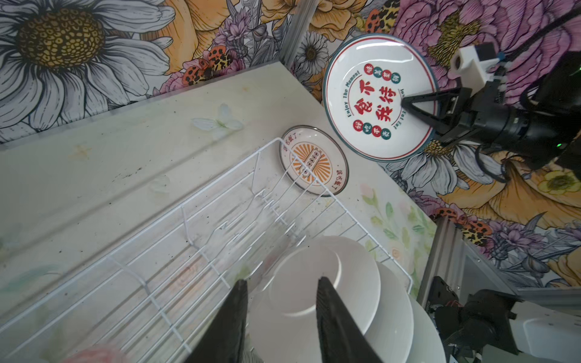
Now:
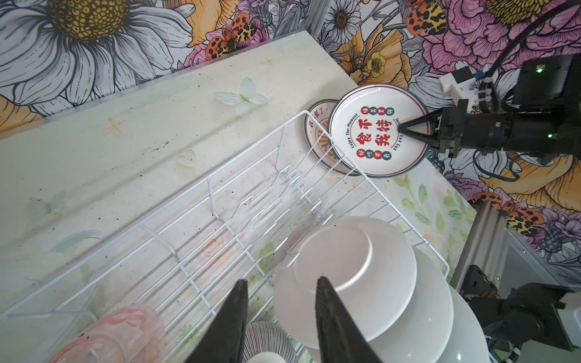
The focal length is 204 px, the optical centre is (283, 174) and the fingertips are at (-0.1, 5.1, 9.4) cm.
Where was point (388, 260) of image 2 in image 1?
[356, 276]
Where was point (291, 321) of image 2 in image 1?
[266, 347]
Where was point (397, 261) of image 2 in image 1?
[363, 277]
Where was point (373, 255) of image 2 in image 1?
[343, 272]
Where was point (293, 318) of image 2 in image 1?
[269, 344]
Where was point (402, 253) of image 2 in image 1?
[368, 269]
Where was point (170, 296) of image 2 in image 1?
[139, 332]
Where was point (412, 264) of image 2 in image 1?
[377, 279]
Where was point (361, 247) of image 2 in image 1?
[331, 265]
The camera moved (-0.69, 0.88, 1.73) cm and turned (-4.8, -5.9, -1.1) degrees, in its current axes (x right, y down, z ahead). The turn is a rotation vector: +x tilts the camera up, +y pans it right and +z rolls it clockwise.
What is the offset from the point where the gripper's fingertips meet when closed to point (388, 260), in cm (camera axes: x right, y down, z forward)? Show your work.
Match in image 1: (356, 276)
Lens distortion: small
Corrected for the turn = (356, 276) rotated by (4.8, 5.9, 1.1) degrees = (375, 261)
Parallax in x = 375 − 388 = -13 px
Pixels from centre = 375 − 283 = 92 px
Depth = (focal length × move right − pixels from centre × move ahead) ÷ parallax = (204 × (-0.69) − 92 × 1.73) ÷ (-13) = (-140.76 − 159.16) ÷ (-13) = -299.92 ÷ (-13) = 23.1 cm
Right of the camera ≈ 12.0 cm
Down from the camera ≈ 9.1 cm
From the fingertips = (right, down, depth) − fingertips = (12.0, 9.1, 23.1) − (-0.1, 5.1, 9.4) = (12.1, 4.0, 13.7) cm
Between the fingers? no
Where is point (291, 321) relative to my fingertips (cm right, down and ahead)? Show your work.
Match in image 1: (266, 347)
Lens distortion: small
Corrected for the turn = (266, 347) rotated by (4.8, 5.9, 1.1) degrees = (285, 319)
Parallax in x = 285 − 291 = -6 px, too small to triangulate
Depth by eye ≈ 24.2 cm
Right of the camera ≈ 1.0 cm
Down from the camera ≈ 16.3 cm
From the fingertips = (right, down, depth) − fingertips = (1.0, 16.3, 24.2) − (-0.1, 5.1, 9.4) = (1.1, 11.2, 14.8) cm
Between the fingers? no
